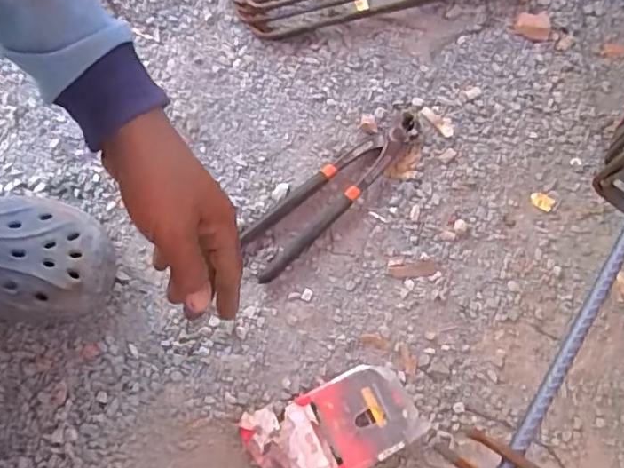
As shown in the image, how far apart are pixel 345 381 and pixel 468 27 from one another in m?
0.409

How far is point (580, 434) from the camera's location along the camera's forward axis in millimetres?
498

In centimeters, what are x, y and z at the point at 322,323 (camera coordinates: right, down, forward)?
(1.0, 8.1, 51.7)

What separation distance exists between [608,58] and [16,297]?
646 millimetres

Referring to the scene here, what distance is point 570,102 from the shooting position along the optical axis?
593 mm

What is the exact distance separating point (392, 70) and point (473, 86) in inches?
3.53

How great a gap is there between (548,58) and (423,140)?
180 mm

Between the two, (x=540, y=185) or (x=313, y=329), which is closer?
(x=313, y=329)

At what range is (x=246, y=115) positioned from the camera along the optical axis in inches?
22.80

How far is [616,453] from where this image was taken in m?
0.497

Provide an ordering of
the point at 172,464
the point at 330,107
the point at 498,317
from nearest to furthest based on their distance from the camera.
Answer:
the point at 172,464 < the point at 498,317 < the point at 330,107

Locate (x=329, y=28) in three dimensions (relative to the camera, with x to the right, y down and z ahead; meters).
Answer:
(0.020, -0.228, 0.607)

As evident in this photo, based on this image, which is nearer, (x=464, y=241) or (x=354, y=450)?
(x=354, y=450)

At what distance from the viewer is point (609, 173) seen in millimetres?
453

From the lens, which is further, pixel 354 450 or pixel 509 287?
pixel 509 287

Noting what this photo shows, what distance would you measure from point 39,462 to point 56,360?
0.266 ft

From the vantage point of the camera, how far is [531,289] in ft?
1.763

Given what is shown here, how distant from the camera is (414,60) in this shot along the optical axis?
1.978ft

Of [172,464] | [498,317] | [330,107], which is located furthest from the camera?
[330,107]

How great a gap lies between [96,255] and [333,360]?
0.738 feet

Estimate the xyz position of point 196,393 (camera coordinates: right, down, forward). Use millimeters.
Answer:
(-99, 137, 497)

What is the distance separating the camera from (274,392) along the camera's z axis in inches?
19.49

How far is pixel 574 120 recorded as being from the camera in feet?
1.930
